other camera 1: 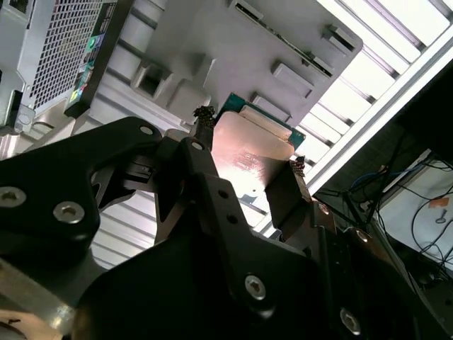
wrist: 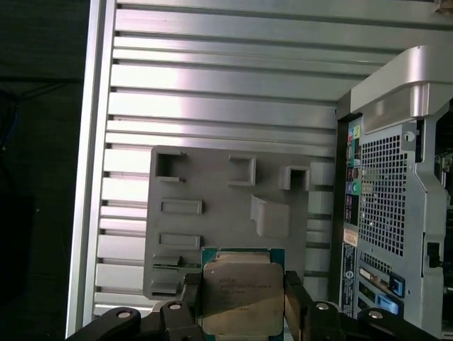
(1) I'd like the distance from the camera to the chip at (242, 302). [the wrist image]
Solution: Somewhere near 5.8 inches.
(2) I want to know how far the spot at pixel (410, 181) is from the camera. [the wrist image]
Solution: The spot at pixel (410, 181) sits about 9.5 inches away.
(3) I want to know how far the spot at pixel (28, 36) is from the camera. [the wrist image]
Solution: Around 50.4 inches.
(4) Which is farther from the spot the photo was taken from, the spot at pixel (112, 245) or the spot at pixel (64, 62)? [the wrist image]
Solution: The spot at pixel (64, 62).
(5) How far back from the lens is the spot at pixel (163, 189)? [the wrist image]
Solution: The camera is 15.1 inches from the spot at pixel (163, 189).
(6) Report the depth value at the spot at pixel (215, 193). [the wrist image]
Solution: Close to 15.2 inches.
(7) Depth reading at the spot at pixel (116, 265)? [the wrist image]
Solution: That's 15.3 inches.
